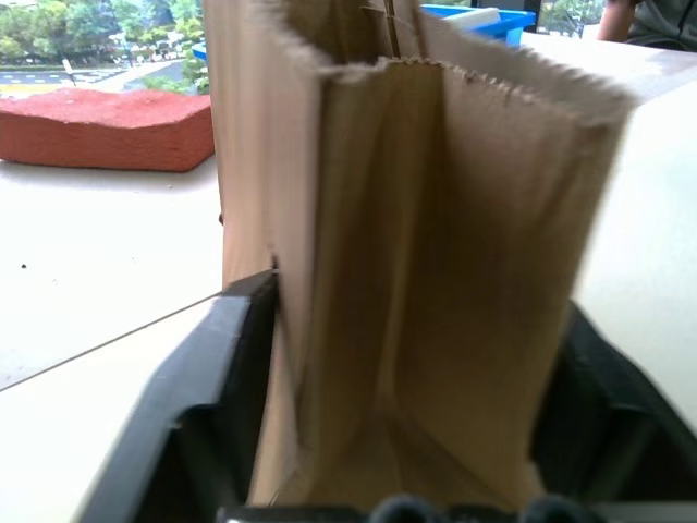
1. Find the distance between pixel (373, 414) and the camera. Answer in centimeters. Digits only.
10.0
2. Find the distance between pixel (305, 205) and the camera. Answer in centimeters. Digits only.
6.9
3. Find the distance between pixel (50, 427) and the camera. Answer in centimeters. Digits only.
16.7
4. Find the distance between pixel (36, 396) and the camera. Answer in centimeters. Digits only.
17.9
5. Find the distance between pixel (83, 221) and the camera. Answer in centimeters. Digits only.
29.0
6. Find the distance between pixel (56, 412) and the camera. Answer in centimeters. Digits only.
17.2
